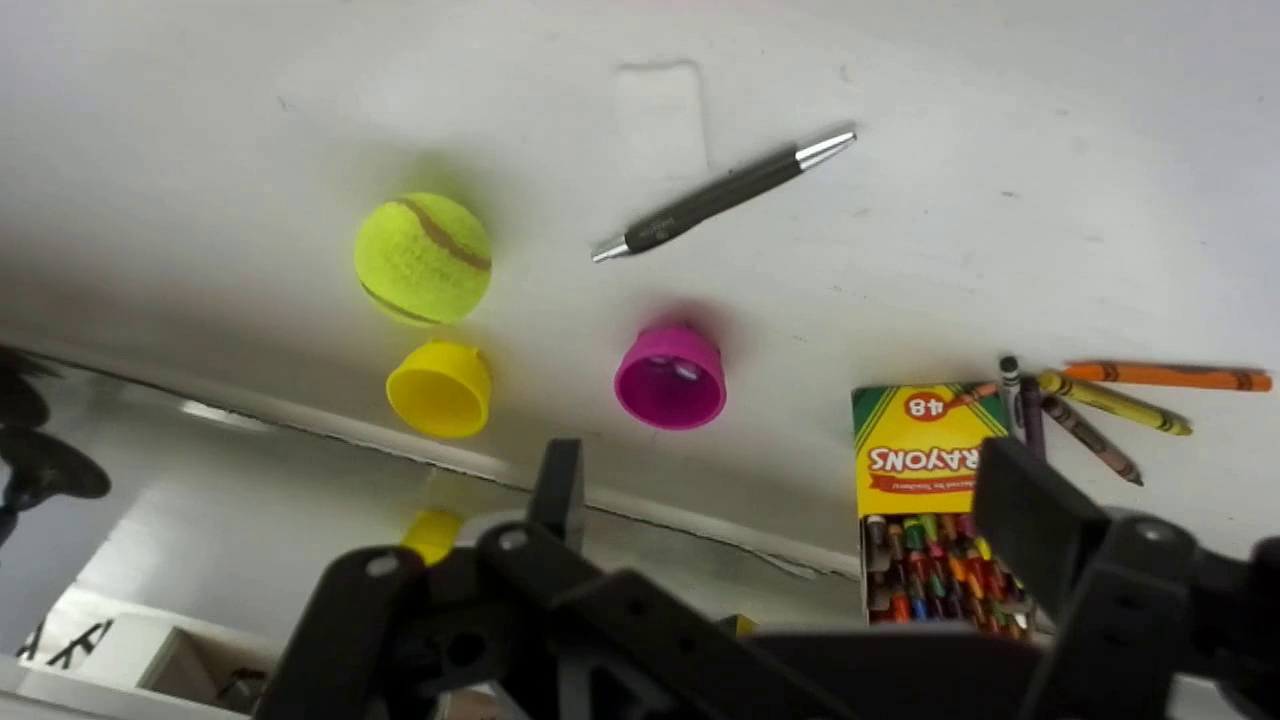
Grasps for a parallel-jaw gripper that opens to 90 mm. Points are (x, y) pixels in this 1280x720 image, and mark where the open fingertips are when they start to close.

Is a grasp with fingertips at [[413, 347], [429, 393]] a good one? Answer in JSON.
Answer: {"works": false, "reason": "too_narrow"}

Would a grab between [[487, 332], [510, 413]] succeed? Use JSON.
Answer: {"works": false, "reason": "slips"}

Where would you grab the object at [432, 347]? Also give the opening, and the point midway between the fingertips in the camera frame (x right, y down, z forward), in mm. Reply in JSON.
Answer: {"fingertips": [[388, 342], [513, 401]], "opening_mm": 80, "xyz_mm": [-114, 4, 434]}

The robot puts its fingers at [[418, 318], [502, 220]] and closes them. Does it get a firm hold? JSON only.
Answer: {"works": true}

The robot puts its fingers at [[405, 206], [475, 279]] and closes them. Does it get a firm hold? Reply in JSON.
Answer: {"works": false, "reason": "too_narrow"}

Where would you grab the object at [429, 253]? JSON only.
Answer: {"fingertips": [[348, 265], [492, 207]]}

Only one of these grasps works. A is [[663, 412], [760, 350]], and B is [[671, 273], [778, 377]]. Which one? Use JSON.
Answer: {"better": "A", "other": "slips"}

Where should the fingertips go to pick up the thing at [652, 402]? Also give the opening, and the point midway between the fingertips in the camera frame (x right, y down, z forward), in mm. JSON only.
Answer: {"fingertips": [[604, 345], [748, 374]], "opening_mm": 80, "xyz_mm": [17, -3, 397]}

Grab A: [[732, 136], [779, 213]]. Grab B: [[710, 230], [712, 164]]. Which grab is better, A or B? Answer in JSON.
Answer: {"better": "A", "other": "slips"}

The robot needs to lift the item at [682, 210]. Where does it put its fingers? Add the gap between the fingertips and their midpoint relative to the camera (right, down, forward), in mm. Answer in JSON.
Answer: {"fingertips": [[692, 168], [729, 226]], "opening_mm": 34, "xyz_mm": [30, -76, 333]}

